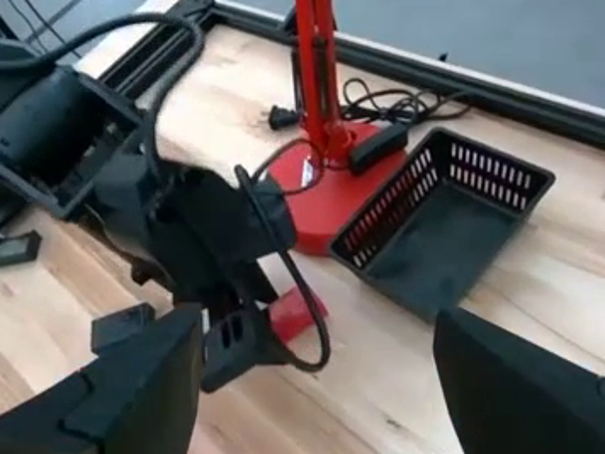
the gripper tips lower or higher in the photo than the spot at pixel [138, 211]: lower
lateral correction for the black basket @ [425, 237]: right
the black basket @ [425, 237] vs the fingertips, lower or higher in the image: higher
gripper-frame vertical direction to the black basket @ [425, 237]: down
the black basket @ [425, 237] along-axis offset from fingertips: 360 millimetres
